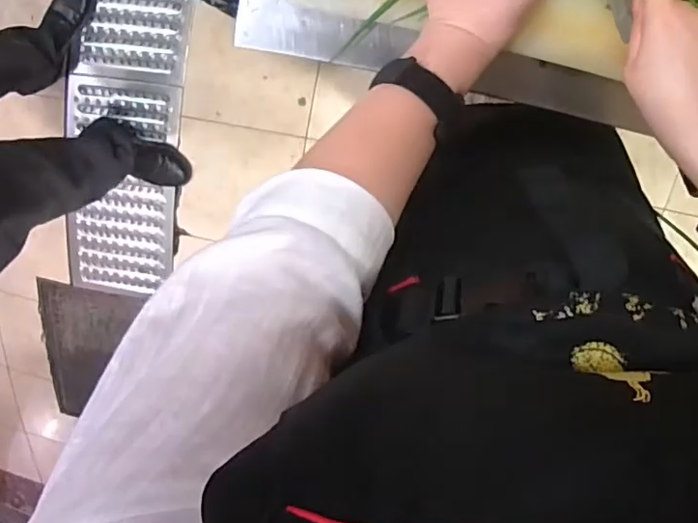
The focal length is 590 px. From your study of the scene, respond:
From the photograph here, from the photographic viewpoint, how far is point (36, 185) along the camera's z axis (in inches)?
35.78

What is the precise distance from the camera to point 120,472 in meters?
0.19

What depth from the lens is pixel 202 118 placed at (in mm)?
1279

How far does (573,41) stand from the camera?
416mm

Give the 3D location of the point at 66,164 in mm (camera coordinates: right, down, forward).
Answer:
(-538, -166, 1009)

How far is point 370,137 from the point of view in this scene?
34.9 centimetres

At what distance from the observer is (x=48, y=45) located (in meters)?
1.02

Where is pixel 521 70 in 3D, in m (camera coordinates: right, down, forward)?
(0.136, -0.153, 0.442)

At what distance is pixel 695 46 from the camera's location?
26.6cm

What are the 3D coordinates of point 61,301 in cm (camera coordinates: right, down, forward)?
(-80.1, 12.2, 149.9)

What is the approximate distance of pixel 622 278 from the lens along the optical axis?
0.31m

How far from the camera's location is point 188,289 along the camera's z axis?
28.1cm
